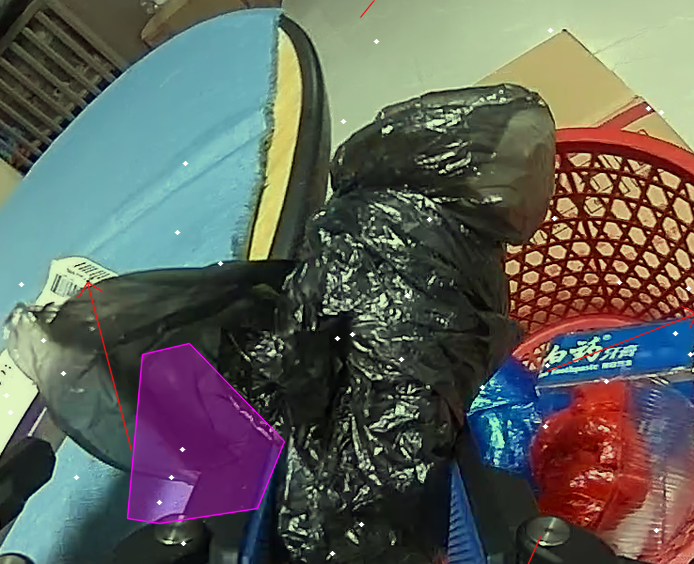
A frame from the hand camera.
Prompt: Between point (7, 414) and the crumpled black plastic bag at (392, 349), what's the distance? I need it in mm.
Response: Approximately 167 mm

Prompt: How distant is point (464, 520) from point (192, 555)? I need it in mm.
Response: Approximately 43 mm

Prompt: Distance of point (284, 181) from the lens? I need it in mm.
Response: Approximately 319 mm

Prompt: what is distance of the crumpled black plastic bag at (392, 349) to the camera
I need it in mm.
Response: Approximately 105 mm

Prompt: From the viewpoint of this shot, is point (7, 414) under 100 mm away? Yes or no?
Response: No

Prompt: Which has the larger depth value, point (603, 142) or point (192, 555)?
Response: Point (603, 142)

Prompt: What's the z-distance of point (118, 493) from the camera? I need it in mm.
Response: Approximately 264 mm

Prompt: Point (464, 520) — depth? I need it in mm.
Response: Approximately 87 mm

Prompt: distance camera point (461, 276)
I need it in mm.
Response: Approximately 111 mm

